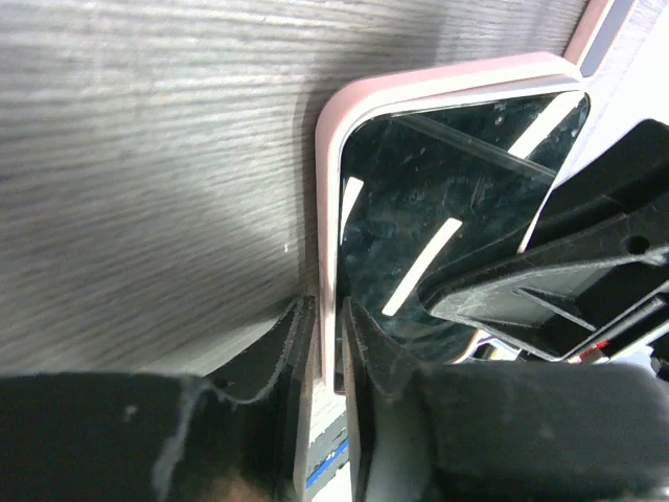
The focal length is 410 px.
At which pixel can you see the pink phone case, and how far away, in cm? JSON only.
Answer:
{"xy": [325, 208], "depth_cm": 11.8}

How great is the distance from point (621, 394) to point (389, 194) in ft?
0.309

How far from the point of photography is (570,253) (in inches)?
6.27

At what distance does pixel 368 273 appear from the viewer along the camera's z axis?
0.476 ft

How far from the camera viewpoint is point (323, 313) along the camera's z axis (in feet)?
0.511

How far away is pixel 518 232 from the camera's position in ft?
0.508

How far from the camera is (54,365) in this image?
0.082 m

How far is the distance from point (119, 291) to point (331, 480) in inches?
12.94

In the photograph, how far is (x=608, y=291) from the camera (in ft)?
0.580

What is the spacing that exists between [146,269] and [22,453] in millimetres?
62

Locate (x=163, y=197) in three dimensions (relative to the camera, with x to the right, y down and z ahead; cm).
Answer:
(-3.5, -1.1, 8.2)

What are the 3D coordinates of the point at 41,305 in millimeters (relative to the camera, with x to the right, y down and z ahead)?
(-53, 10, 73)

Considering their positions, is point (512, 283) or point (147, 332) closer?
point (147, 332)

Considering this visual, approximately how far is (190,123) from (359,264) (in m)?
0.076

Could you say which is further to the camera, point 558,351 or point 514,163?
point 558,351

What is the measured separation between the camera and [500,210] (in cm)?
14.3

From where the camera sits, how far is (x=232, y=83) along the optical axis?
8.1 cm
